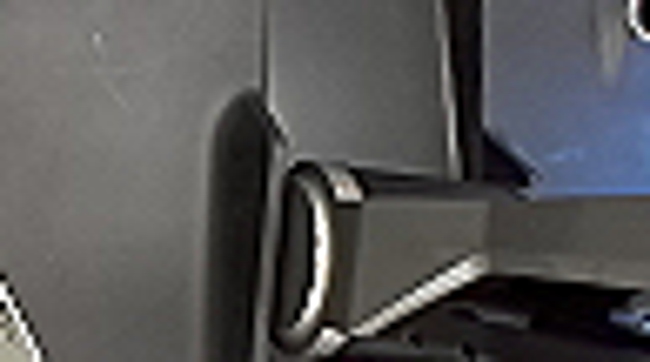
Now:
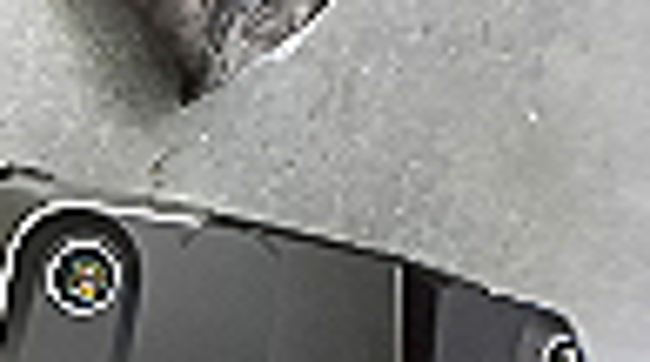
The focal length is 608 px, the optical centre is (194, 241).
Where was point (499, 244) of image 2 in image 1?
hidden
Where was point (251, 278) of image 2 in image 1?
out of view
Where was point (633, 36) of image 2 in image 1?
out of view
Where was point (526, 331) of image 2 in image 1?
out of view
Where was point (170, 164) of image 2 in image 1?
out of view
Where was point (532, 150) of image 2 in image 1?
out of view
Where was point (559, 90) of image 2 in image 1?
out of view
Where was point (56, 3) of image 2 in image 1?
out of view
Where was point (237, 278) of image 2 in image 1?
out of view
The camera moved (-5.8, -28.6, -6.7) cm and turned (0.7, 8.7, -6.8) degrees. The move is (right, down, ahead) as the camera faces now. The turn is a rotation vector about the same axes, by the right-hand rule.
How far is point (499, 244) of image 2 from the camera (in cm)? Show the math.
In image 1: hidden, so can't triangulate
Depth ≈ 105.5 cm
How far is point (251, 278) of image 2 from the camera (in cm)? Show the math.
In image 1: out of view, so can't triangulate
Depth ≈ 52.3 cm
